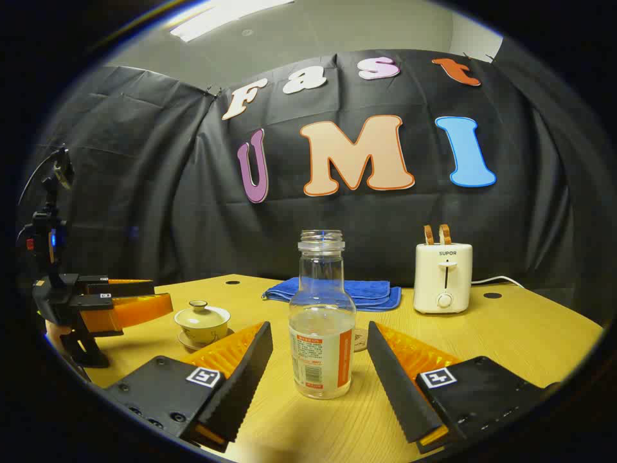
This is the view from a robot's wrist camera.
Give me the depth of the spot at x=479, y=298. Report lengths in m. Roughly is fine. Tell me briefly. Around 0.36 metres.
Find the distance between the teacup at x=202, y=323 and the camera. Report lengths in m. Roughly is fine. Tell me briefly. Approximately 0.24 metres.
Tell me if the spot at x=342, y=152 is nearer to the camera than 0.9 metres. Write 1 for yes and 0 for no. 1
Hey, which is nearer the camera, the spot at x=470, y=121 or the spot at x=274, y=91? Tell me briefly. That would be the spot at x=470, y=121.
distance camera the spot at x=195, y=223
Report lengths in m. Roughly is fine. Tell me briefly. It's about 0.86 metres away.
